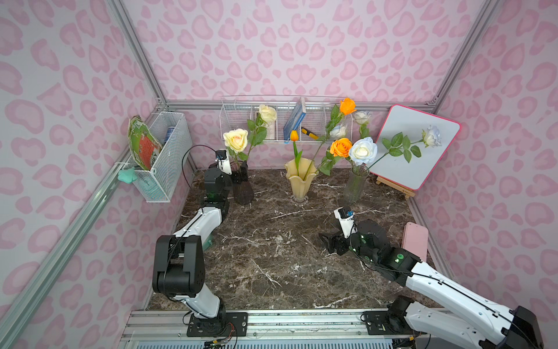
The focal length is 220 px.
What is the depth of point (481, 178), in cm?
79.0
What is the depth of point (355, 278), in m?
0.85
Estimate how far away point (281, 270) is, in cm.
87.1
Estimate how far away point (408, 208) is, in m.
1.06
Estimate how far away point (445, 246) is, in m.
0.95
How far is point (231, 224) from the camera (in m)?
1.01
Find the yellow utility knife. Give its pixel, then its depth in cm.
(306, 131), 99.8 cm
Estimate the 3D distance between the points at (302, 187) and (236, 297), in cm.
50.2
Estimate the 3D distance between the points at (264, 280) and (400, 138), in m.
0.77
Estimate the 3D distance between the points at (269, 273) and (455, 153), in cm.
91.0
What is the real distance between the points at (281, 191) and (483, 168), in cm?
81.6
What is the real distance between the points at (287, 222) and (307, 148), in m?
0.42
